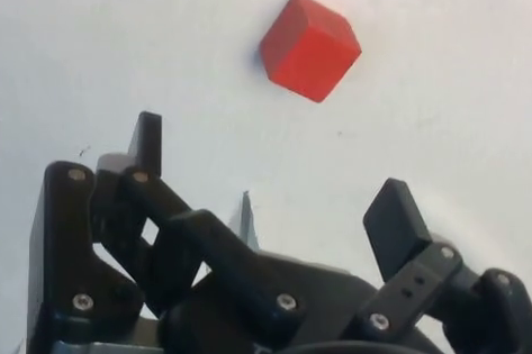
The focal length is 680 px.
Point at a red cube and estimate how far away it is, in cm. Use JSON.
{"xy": [310, 46], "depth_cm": 48.4}
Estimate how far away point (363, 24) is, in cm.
53.0
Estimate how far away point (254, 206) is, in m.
0.660
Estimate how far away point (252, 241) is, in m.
0.684
